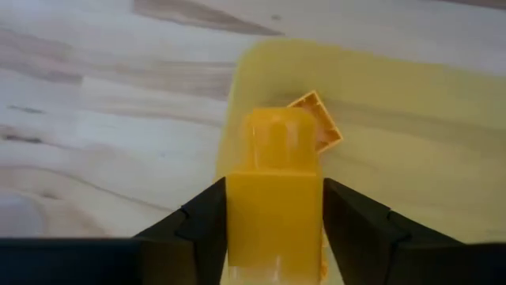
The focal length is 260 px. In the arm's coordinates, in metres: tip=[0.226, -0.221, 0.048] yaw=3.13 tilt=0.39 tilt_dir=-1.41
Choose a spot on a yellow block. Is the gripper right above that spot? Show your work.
Yellow block: pixel (276, 199)
Where the gripper would land: (277, 187)
Error right in the picture ≈ -0.001 m
Error up in the picture ≈ 0.000 m
Picture right, in the arm's axes = (cos(yaw), sin(yaw)) = (cos(3.13), sin(3.13)) = (-1.000, 0.012)
Picture up, in the arm's axes = (-sin(yaw), cos(yaw)) = (-0.012, -1.000)
Move = error right × picture right + error up × picture up = -0.001 × (-1.000, 0.012) + 0.000 × (-0.012, -1.000) = (0.001, 0.000) m
New position = tip + move = (0.226, -0.221) + (0.001, 0.000) = (0.227, -0.221) m
Length of the move = √(0.001² + 0.000²) = 0.001 m
Lined up (within 0.02 m)? 0.001 < 0.02, so yes
